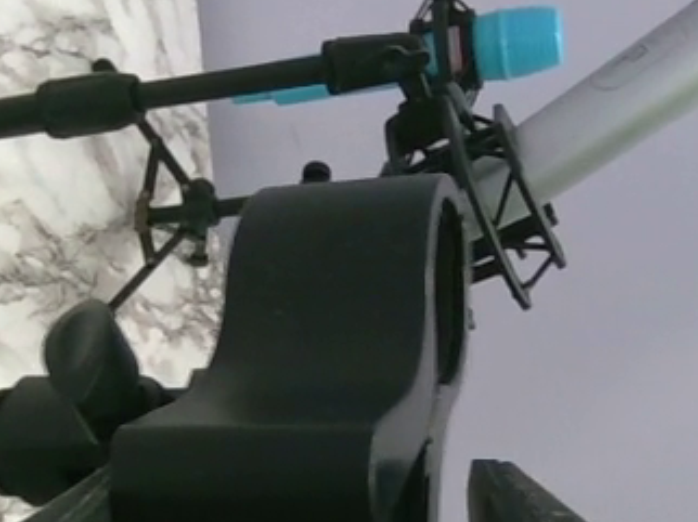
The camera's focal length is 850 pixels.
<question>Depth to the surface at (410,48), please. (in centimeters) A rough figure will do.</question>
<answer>33 cm, roughly.</answer>
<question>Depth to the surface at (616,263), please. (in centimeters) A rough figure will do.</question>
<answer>76 cm, roughly.</answer>
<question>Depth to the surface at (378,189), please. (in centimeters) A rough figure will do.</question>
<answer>16 cm, roughly.</answer>
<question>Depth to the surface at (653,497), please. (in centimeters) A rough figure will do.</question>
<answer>74 cm, roughly.</answer>
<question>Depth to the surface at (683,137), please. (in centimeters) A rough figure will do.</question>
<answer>75 cm, roughly.</answer>
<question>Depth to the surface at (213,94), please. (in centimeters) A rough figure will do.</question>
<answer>35 cm, roughly.</answer>
